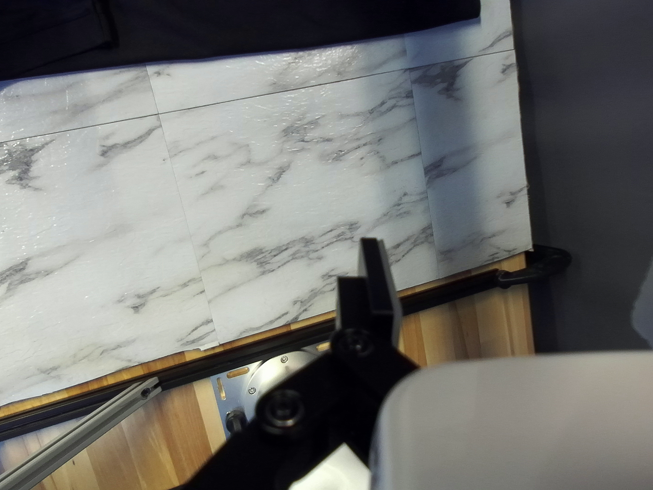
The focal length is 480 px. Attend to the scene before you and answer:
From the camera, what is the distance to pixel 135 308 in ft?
1.776

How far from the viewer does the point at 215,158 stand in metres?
0.542

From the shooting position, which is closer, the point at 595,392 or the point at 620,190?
the point at 595,392

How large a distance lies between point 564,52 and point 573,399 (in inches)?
25.46

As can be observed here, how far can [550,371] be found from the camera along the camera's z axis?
7.8 cm

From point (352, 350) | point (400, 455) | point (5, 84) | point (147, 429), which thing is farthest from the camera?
point (147, 429)

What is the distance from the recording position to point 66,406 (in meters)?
0.528

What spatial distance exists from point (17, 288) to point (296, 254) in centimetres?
30.8

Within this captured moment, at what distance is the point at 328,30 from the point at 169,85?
7.49 inches

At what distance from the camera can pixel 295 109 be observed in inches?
22.08

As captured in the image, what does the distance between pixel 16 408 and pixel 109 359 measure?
109 mm

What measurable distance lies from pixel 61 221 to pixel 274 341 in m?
0.279

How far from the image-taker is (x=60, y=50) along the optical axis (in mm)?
468

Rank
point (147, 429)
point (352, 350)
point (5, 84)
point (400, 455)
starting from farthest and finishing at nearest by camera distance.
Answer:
point (147, 429) → point (5, 84) → point (352, 350) → point (400, 455)

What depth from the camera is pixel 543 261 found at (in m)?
0.683

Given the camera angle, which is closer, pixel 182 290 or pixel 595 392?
pixel 595 392

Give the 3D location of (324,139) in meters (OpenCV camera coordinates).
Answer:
(-0.002, -0.128, 0.578)

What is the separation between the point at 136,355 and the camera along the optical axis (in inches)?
21.67

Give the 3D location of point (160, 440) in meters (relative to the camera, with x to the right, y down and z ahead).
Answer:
(-0.205, 0.240, 0.581)

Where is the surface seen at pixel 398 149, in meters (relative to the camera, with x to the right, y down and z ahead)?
(0.091, -0.120, 0.608)

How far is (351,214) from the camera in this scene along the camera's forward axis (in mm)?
604

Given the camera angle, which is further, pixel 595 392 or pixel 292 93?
pixel 292 93

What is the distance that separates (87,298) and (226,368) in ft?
0.583
